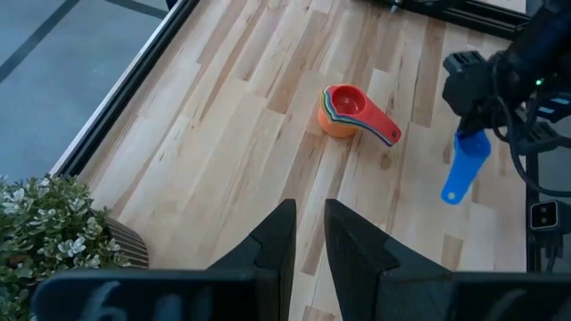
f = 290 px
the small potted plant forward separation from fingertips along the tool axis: 11.3 cm
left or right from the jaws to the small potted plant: left
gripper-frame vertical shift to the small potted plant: down: 8.8 cm
